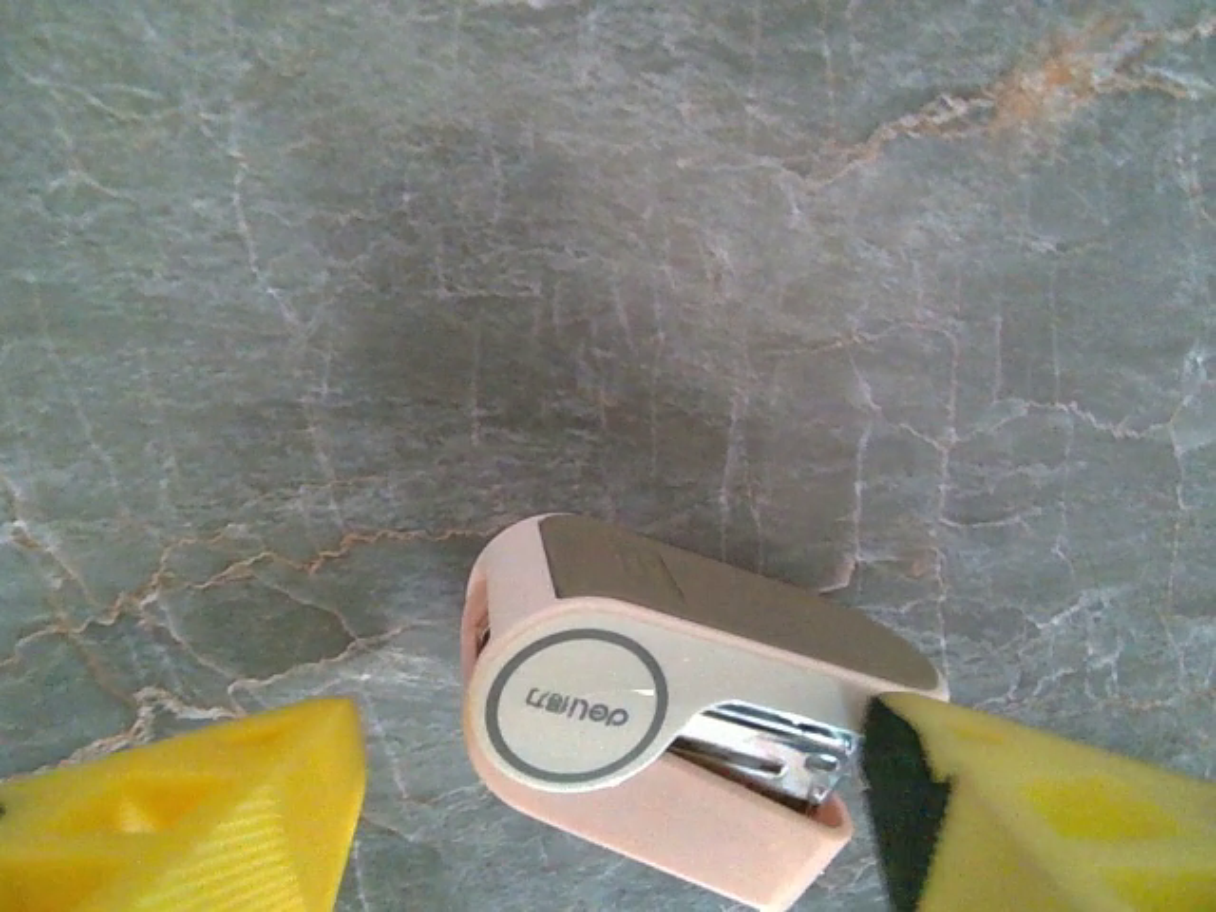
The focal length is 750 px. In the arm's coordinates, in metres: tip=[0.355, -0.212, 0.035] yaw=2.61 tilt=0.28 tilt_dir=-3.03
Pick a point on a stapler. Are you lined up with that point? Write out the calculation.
Stapler: at (665, 698)
Spot straight below the gripper: (608, 734)
Gap right in the image ≈ 0.006 m
Gap up in the image ≈ 0.008 m
Image right, in the arm's axes = (cos(yaw), sin(yaw)) = (cos(2.61), sin(2.61)) = (-0.862, 0.507)
Image up, in the arm's axes = (-sin(yaw), cos(yaw)) = (-0.507, -0.862)
Move = gap right × image right + gap up × image up = 0.006 × (-0.862, 0.507) + 0.008 × (-0.507, -0.862) = (-0.009, -0.004) m
Target = tip + move = (0.355, -0.212) + (-0.009, -0.004) = (0.346, -0.216) m
Length of the move = √((-0.009)² + (-0.004)²) = 0.010 m
Lined up (within 0.02 m)? 0.010 < 0.02, so yes
